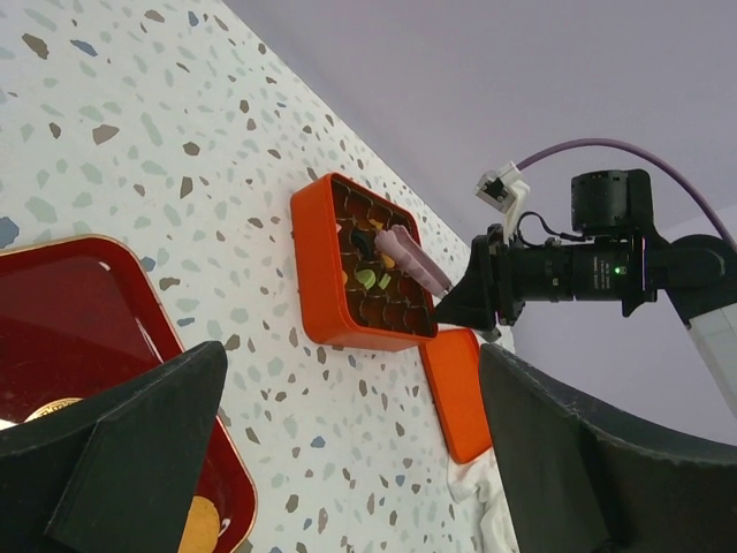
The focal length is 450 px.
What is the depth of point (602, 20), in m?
0.583
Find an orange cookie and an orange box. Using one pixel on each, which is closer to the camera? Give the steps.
Orange cookie: pixel (203, 521), depth ≈ 30.6 cm
Orange box: pixel (349, 316), depth ≈ 43.6 cm
Depths: 30.6 < 43.6
Answer: orange cookie
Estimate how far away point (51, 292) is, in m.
0.286
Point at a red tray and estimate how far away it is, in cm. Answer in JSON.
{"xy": [85, 325], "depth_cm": 29.7}
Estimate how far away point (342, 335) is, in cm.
45.7
